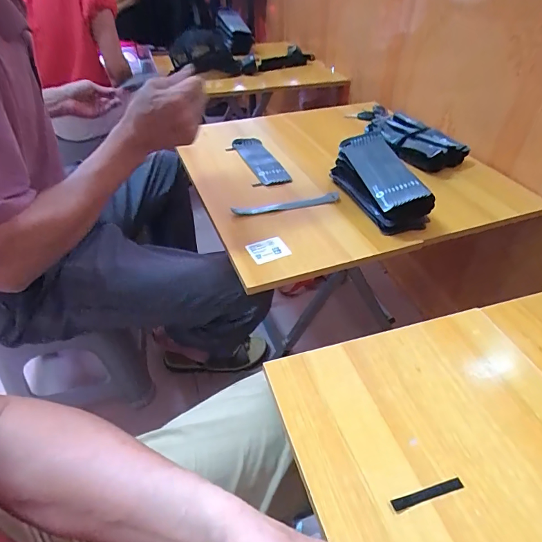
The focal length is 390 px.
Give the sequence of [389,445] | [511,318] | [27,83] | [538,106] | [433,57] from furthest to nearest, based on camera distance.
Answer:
1. [433,57]
2. [538,106]
3. [27,83]
4. [511,318]
5. [389,445]

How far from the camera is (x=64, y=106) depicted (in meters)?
0.882

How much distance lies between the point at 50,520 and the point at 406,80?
1206 millimetres

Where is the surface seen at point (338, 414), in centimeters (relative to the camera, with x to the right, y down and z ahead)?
(7.0, 14.8, 40.6)

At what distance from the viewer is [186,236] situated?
3.612ft

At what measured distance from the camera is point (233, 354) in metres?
1.028

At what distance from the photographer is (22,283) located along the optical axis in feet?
1.643

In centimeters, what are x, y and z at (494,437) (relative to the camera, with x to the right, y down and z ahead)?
(22.3, 16.7, 39.1)

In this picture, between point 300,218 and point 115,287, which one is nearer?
point 115,287

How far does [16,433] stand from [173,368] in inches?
28.07

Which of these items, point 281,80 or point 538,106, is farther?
point 281,80

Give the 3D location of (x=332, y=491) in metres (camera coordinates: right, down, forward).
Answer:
(0.055, 0.195, 0.346)

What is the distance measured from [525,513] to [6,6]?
770 mm

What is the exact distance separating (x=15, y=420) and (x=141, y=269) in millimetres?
378

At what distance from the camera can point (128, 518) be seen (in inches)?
10.59

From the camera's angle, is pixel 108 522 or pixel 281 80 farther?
pixel 281 80

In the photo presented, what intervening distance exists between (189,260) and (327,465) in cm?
41.7

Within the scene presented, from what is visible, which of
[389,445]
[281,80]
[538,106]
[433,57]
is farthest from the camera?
[281,80]

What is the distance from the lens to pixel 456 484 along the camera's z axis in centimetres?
35.4

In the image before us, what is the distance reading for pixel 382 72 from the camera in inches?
46.12

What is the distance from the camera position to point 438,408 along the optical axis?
41.5 centimetres

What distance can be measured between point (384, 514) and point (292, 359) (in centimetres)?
17.4

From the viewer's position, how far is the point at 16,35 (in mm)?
500
